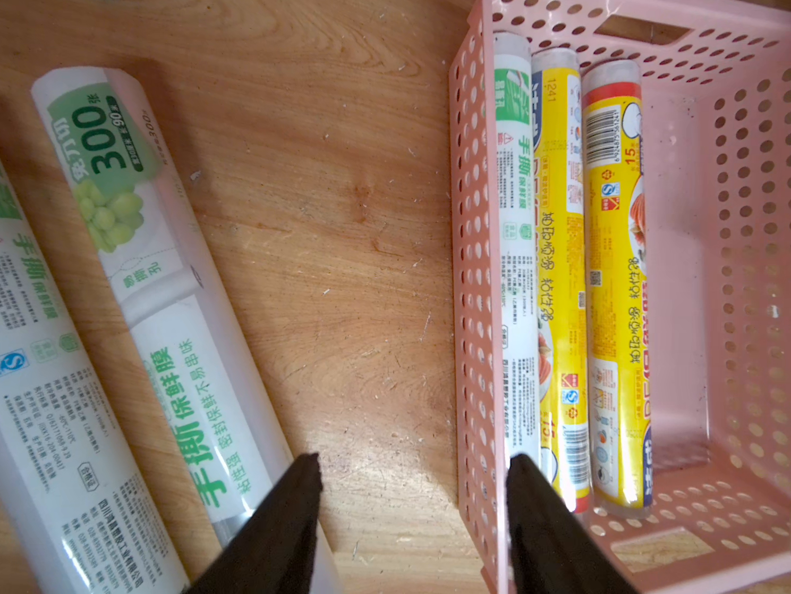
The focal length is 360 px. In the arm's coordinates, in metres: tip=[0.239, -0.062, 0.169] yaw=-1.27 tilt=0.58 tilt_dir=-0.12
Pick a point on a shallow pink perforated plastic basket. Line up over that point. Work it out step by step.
Shallow pink perforated plastic basket: at (733, 108)
Spot straight below the gripper: (349, 360)
Error right in the image ≈ 0.309 m
Error up in the image ≈ 0.182 m
Image right, in the arm's axes = (cos(yaw), sin(yaw)) = (cos(-1.27), sin(-1.27)) = (0.296, -0.955)
Image up, in the arm's axes = (-sin(yaw), cos(yaw)) = (0.955, 0.296)
Move = error right · image right + error up · image up = 0.309 · (0.296, -0.955) + 0.182 · (0.955, 0.296) = (0.265, -0.241) m
Target = tip + move = (0.239, -0.062) + (0.265, -0.241) = (0.504, -0.303) m
Distance to move = √(0.265² + (-0.241)²) = 0.358 m
Lined up before moving (within 0.02 m)? 0.358 ≥ 0.02, so no
